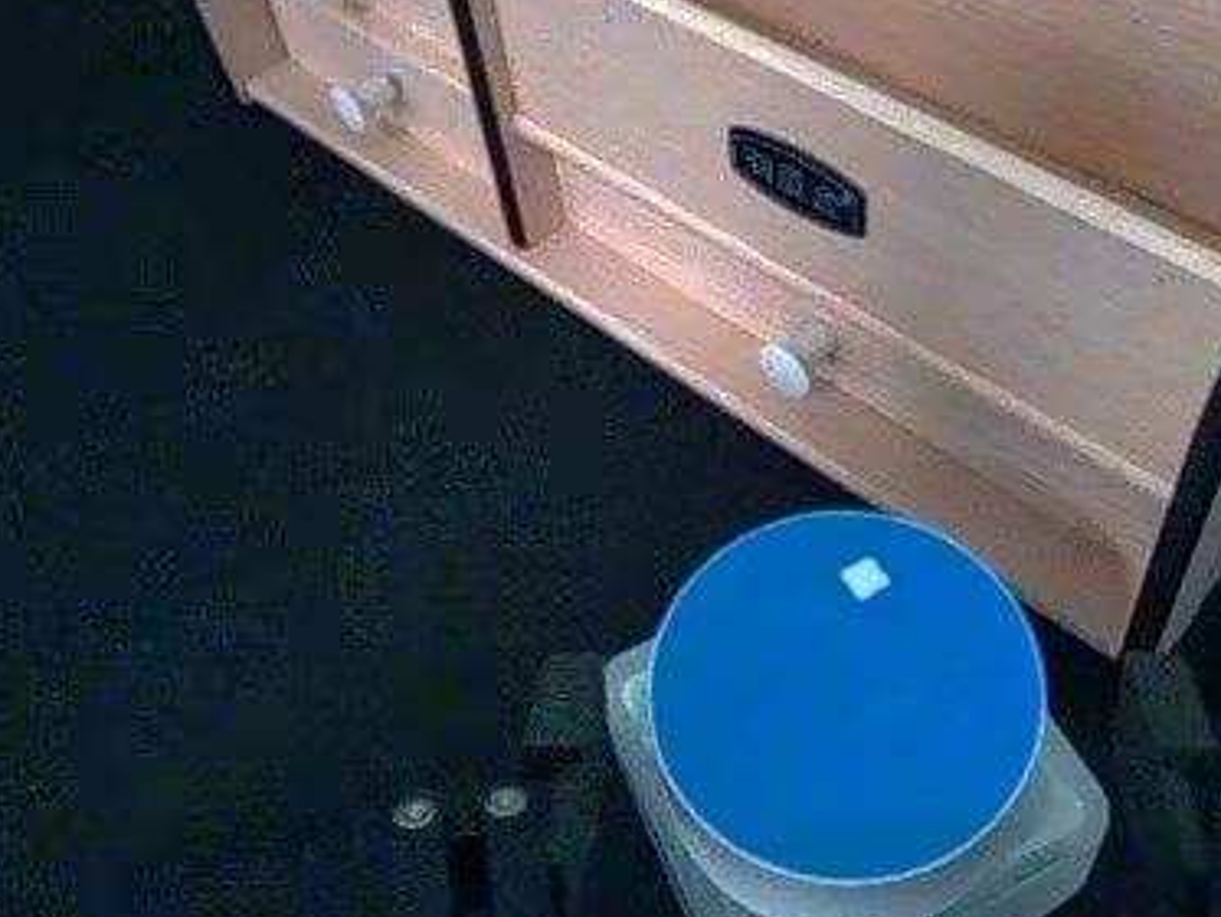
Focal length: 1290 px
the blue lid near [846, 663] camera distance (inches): 6.8
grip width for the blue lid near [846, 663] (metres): 0.052
